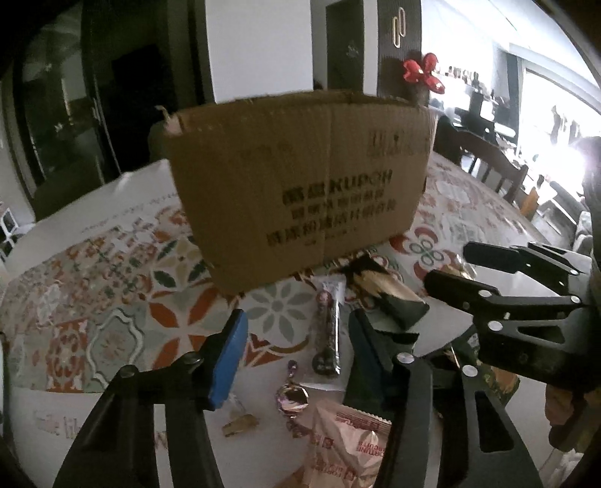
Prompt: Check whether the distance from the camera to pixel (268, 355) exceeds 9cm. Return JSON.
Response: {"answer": true}

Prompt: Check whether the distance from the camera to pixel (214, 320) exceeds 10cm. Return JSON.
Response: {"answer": true}

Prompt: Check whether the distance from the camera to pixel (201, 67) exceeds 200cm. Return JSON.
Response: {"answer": false}

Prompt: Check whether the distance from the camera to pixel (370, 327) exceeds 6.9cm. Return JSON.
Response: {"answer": true}

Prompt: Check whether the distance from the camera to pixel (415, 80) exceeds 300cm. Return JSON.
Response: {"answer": false}

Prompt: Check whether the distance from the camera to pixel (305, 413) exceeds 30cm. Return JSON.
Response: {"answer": false}

